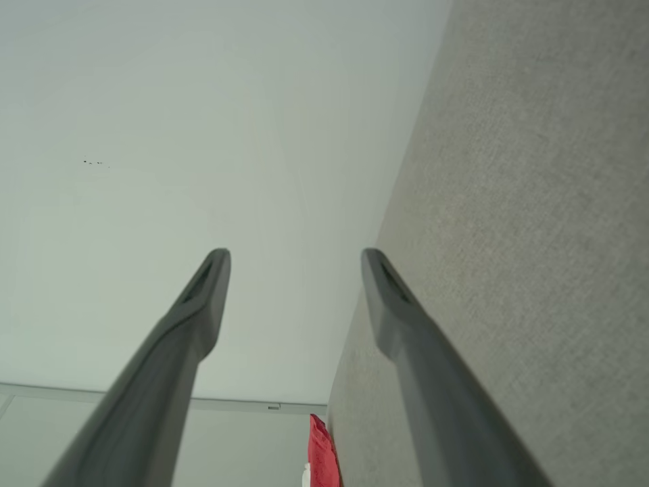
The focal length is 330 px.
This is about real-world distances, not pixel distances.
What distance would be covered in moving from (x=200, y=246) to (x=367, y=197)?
1.186 ft

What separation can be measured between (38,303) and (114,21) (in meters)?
0.70

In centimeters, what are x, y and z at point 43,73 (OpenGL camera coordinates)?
(-45.7, 27.9, -48.0)

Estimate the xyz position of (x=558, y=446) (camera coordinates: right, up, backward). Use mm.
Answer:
(112, -97, -164)

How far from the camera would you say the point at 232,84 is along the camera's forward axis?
51.3 centimetres

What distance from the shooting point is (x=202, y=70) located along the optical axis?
1.635 feet

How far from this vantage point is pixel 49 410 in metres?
0.85

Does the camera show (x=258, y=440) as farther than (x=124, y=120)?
Yes

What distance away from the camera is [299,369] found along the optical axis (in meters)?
0.95

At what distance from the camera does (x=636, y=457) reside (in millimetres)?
132

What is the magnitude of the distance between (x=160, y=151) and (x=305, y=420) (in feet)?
2.88

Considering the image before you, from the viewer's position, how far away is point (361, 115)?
553 millimetres

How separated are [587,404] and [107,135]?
68.8 centimetres

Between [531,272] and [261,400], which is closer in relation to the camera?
[531,272]

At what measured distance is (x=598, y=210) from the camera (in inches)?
6.17

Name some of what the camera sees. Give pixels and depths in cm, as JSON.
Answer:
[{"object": "garment", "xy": [322, 450], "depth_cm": 57.8}]

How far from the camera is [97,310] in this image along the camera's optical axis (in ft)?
2.54

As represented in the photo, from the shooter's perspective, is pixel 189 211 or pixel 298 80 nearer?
pixel 298 80
